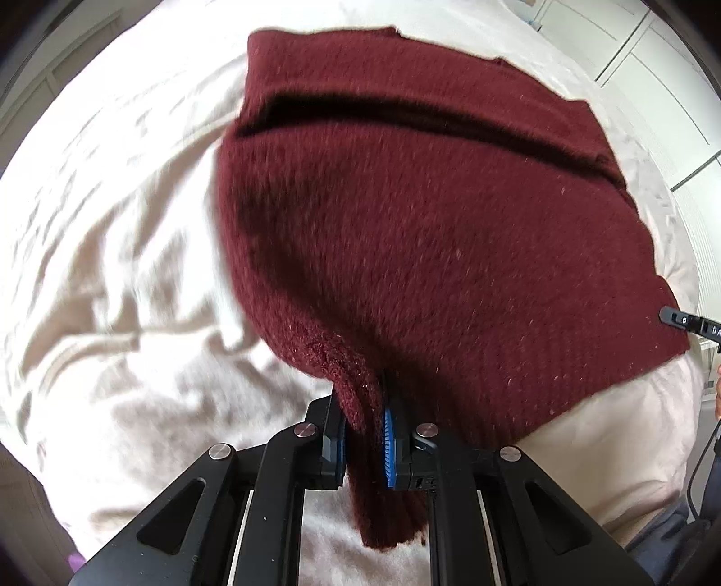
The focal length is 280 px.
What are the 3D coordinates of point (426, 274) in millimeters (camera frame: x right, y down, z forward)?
(36, -16, 150)

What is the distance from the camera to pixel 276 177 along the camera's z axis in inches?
5.91

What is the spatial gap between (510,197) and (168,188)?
10.10 inches

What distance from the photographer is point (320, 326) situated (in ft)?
0.424

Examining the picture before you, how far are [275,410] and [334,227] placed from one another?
107 millimetres

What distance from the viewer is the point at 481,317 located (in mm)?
149

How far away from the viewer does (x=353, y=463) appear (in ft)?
0.301

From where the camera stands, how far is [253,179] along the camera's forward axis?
15.0cm

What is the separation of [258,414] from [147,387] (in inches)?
3.17

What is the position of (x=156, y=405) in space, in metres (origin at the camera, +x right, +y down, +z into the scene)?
(-0.130, 0.065, 0.132)

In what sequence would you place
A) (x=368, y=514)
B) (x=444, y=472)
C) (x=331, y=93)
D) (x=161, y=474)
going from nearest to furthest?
(x=444, y=472)
(x=368, y=514)
(x=161, y=474)
(x=331, y=93)

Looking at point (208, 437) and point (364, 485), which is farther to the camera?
point (208, 437)

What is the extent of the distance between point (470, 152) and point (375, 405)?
0.182m

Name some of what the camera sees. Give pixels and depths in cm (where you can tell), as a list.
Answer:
- rumpled white duvet [113, 271]
- dark red knitted sweater [428, 226]: 15.5 cm

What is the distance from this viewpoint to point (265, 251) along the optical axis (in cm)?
14.5

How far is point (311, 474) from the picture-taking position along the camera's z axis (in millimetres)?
67

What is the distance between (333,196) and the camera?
15.6cm

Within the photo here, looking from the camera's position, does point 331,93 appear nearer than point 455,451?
No
